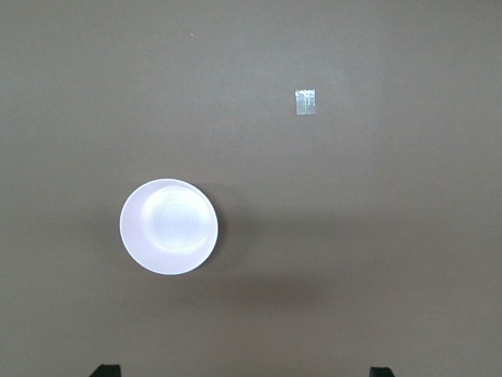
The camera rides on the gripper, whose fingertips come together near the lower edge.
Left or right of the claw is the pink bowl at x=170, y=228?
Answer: left
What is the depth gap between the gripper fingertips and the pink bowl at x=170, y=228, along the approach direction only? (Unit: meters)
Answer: 0.395
